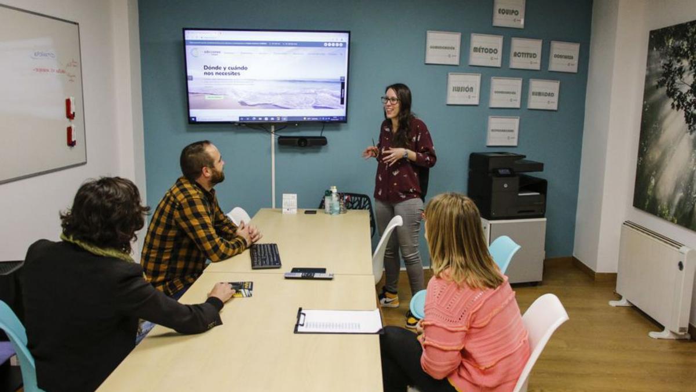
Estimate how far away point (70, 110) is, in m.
3.475
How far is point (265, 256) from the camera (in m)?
2.678
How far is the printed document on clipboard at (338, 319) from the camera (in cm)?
194.2
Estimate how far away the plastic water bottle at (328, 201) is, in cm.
388.5
